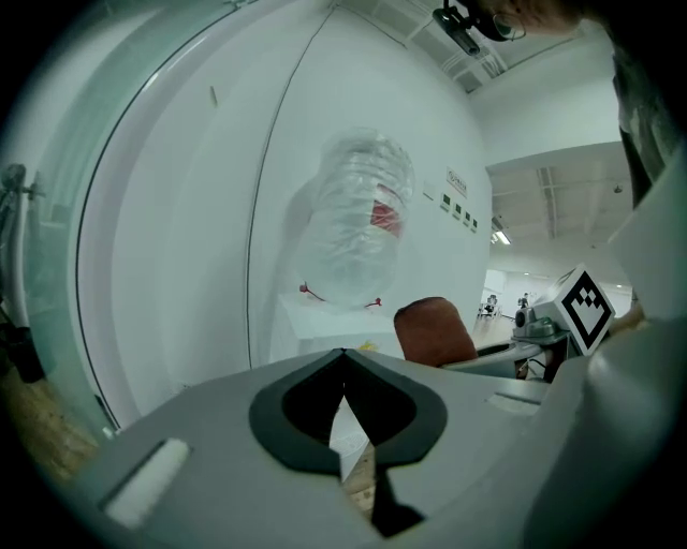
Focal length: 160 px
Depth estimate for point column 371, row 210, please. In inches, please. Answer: 12.5in
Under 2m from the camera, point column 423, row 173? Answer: Yes
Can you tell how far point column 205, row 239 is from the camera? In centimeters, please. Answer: 39.0cm
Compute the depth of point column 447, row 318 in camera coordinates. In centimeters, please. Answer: 15.3cm
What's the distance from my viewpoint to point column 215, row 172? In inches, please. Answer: 14.5in
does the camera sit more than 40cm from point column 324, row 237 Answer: No
